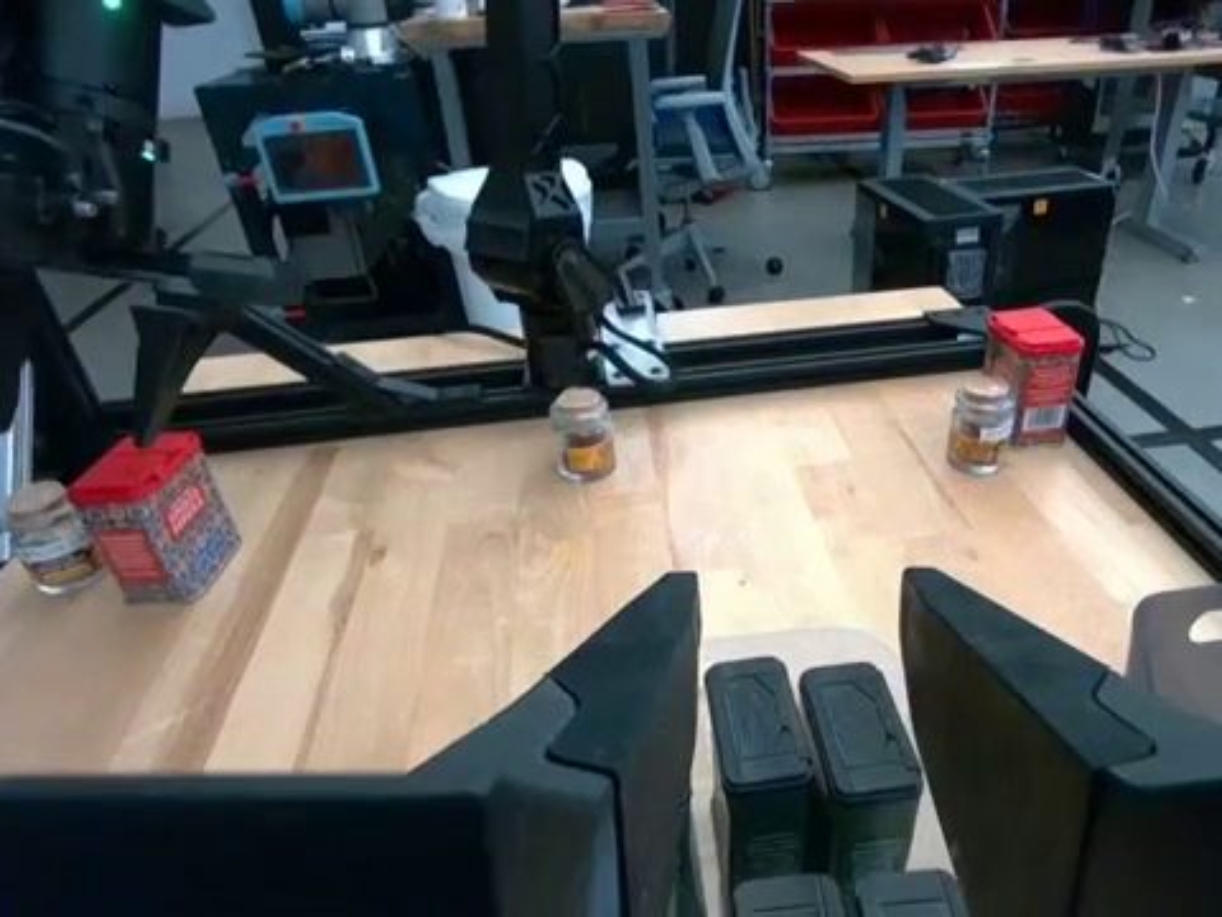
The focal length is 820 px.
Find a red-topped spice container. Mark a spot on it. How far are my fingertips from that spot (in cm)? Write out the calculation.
Where the fingertips would meet: pixel (794, 600), depth ~ 10.9 cm
Red-topped spice container: pixel (143, 495), depth ~ 44.0 cm
Ahead = object depth - fingertip depth = 44.0 - 10.9 = 33.1 cm
Right of the fingertips ~ -31.9 cm
Down from the fingertips ~ 0.0 cm
Distance = sqrt(ahead**2 + right**2 + down**2) = sqrt(33.1**2 + (-31.9)**2 + 0.0**2) = 46.0 cm
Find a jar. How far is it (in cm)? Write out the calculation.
Position in the image: (54, 548)
Edges: (21, 489), (75, 589)
Apparent size = sqrt((75 - 21)**2 + (589 - 489)**2) = 114 px
True size ~ 6.6 cm
Distance = focal length * true size / apparent size = 820 * 6.6 / 114 = 47.5 cm
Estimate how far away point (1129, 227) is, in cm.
369.4
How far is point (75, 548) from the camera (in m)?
0.482
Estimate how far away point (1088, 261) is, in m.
2.509
